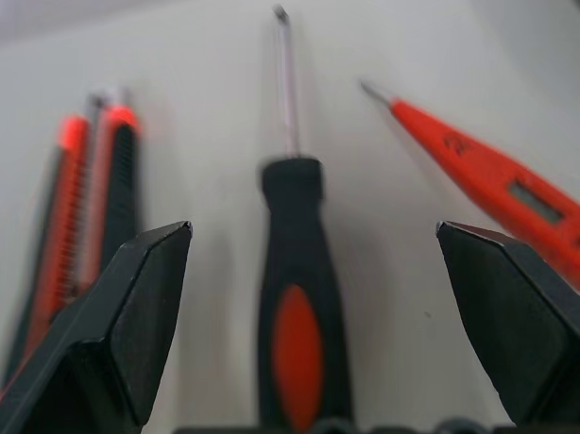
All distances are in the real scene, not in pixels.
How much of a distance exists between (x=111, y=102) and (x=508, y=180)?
0.579ft

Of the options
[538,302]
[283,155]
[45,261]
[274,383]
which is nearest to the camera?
[538,302]

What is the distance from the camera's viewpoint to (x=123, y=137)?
159 millimetres

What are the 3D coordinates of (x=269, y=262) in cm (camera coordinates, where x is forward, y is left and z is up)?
(11.2, 0.6, -1.4)

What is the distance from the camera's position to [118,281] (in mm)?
66

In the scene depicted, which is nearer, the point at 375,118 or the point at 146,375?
the point at 146,375

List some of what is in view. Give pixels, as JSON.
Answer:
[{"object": "utility knife", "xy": [92, 206]}]

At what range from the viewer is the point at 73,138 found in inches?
6.33

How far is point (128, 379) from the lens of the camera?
0.062 m

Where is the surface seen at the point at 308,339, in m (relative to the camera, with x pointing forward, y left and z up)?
(0.098, -0.005, -0.032)

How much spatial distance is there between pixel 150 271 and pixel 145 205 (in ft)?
0.274

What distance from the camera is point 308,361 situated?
9.5 centimetres

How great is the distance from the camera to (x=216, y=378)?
113 mm

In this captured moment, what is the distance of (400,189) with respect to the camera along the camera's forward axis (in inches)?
5.31

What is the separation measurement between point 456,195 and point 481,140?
0.027 meters

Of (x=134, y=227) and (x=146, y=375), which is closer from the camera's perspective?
(x=146, y=375)

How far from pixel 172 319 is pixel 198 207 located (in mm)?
66

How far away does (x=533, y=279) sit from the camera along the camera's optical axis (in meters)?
0.066
